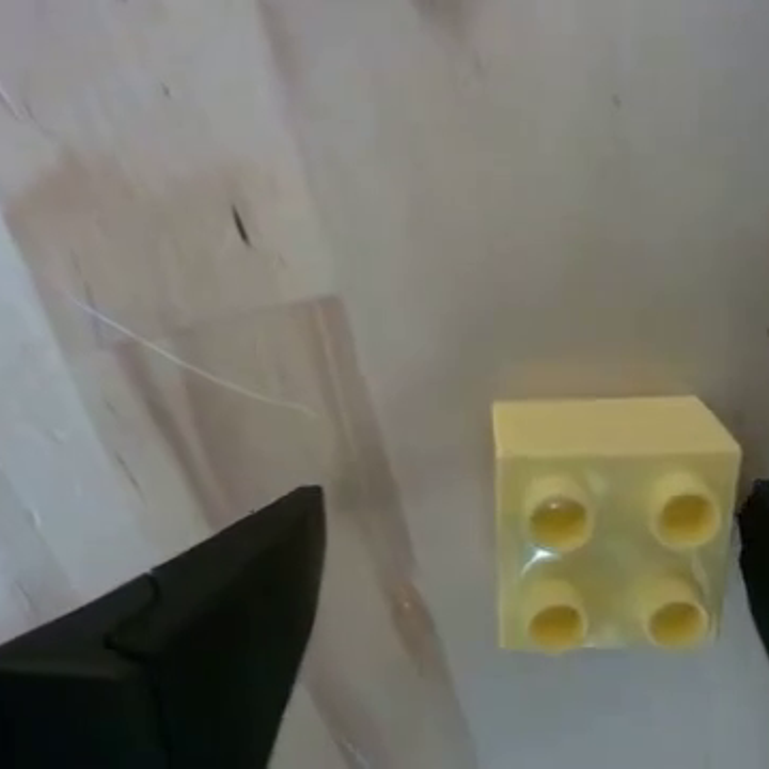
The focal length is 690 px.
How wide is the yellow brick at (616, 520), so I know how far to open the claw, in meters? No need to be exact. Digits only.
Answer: 0.03
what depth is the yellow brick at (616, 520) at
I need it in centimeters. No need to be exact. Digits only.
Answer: 9
